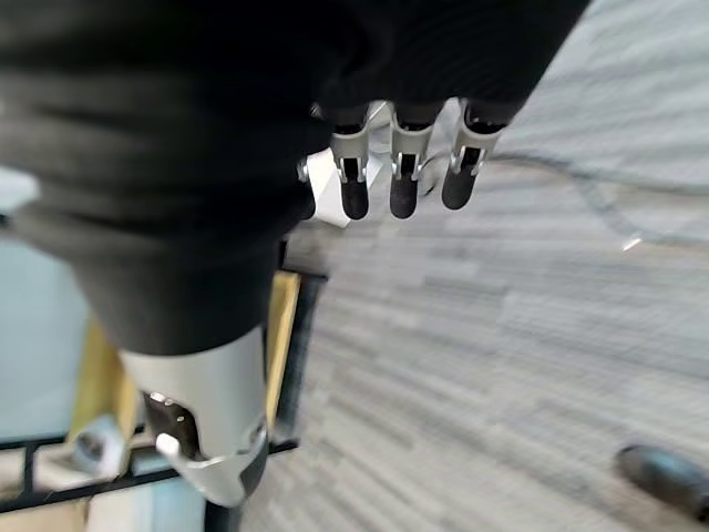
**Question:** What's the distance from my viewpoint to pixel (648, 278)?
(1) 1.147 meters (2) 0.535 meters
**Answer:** (2)

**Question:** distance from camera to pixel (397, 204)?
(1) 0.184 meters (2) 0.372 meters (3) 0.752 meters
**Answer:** (1)

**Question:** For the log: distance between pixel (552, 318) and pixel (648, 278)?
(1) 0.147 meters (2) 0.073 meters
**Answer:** (1)

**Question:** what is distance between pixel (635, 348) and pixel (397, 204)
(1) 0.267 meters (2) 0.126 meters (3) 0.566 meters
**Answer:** (3)

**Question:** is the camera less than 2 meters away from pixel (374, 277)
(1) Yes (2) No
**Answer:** (1)

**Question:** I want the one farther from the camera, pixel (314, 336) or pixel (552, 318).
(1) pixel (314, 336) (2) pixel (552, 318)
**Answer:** (1)

